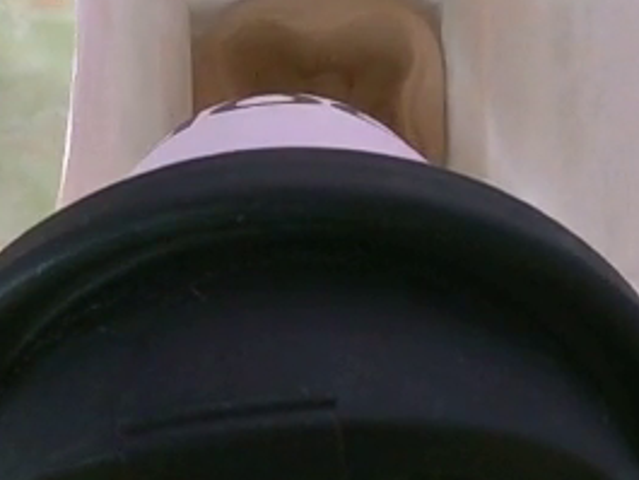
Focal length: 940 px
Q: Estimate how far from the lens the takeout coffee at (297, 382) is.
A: 2.7 in
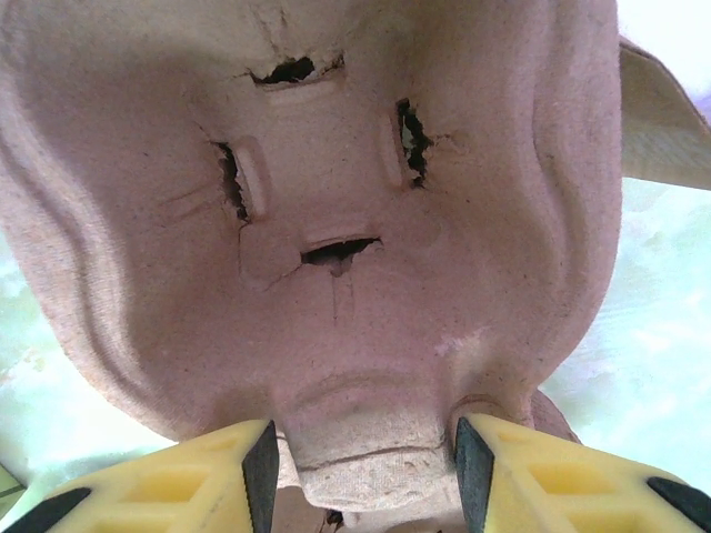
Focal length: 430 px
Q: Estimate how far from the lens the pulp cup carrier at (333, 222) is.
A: 4.4 in
